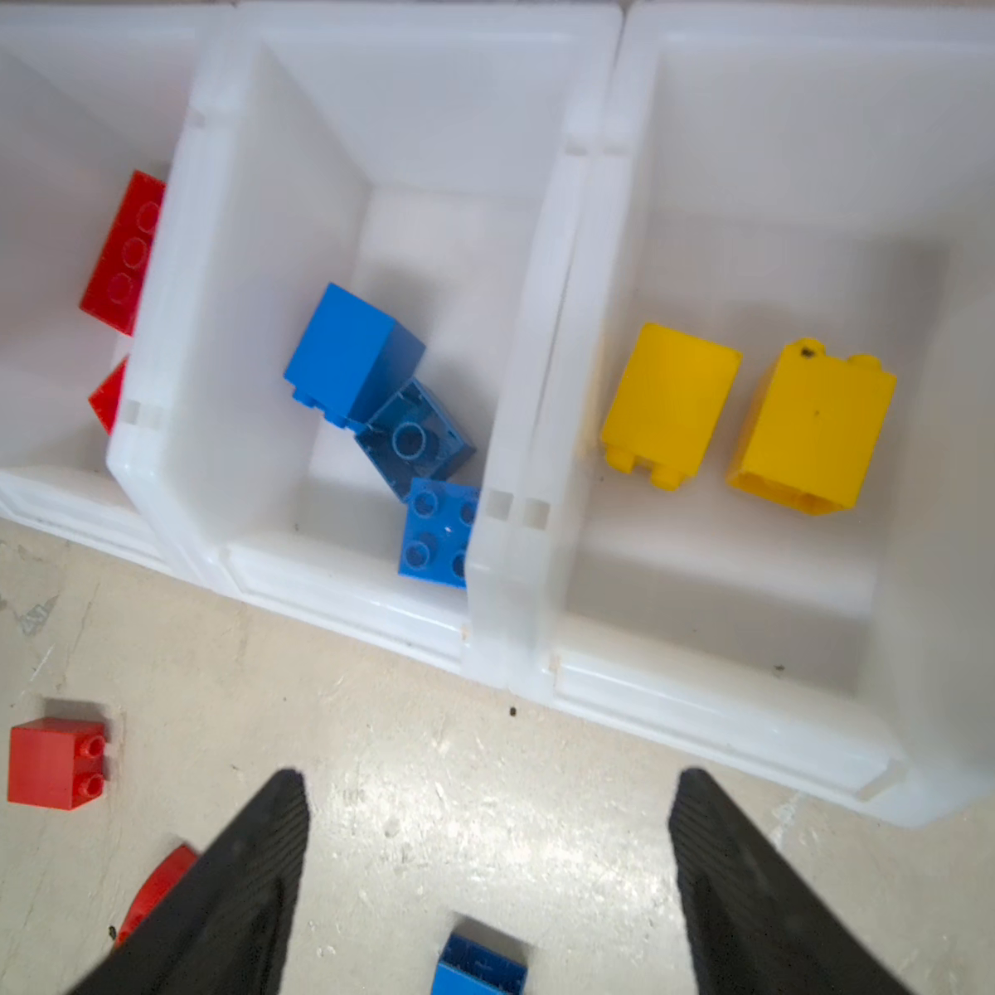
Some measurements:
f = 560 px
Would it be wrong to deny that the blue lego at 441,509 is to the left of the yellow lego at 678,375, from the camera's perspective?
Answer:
yes
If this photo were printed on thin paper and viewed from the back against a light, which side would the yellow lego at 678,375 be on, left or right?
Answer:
left
